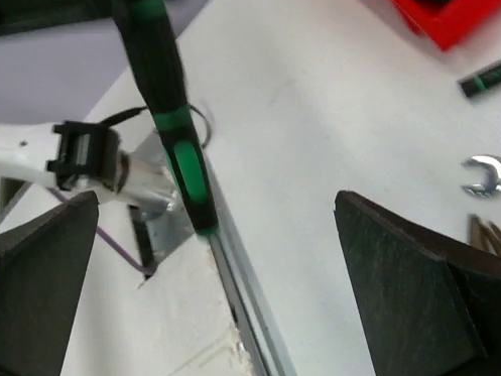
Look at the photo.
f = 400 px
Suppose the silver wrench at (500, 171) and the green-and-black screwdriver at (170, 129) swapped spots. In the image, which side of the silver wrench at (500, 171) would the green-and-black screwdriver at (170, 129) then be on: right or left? right
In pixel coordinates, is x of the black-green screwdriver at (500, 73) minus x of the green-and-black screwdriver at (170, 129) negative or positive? positive
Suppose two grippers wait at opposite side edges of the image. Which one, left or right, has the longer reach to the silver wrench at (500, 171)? left
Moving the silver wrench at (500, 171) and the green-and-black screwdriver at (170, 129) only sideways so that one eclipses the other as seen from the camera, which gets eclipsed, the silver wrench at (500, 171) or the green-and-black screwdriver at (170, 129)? the silver wrench
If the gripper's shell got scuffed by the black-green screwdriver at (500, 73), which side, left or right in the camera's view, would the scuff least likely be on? left
